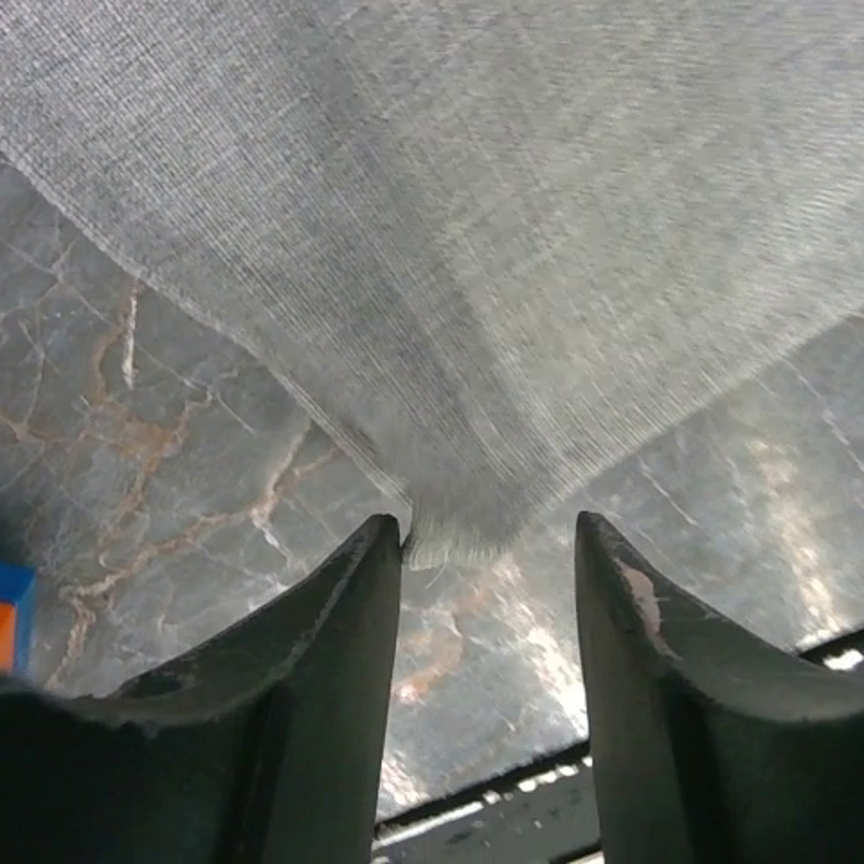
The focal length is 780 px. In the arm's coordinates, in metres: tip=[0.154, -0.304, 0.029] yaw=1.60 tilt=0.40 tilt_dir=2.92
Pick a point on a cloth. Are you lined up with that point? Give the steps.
Cloth: at (517, 211)
Where the gripper would land: (475, 473)
Offset right in the image ~ 0.009 m
Offset up in the image ~ 0.057 m
Image right, in the arm's axes = (cos(yaw), sin(yaw)) = (cos(1.60), sin(1.60)) = (-0.029, 1.000)
Image up, in the arm's axes = (-sin(yaw), cos(yaw)) = (-1.000, -0.029)
Move = offset right * image right + offset up * image up = 0.009 * (-0.029, 1.000) + 0.057 * (-1.000, -0.029) = (-0.057, 0.007) m
Goal = tip + move = (0.154, -0.304) + (-0.057, 0.007) = (0.097, -0.297) m
Distance to move = sqrt((-0.057)**2 + 0.007**2) = 0.057 m
Lined up (within 0.02 m)? 0.057 >= 0.02, so no
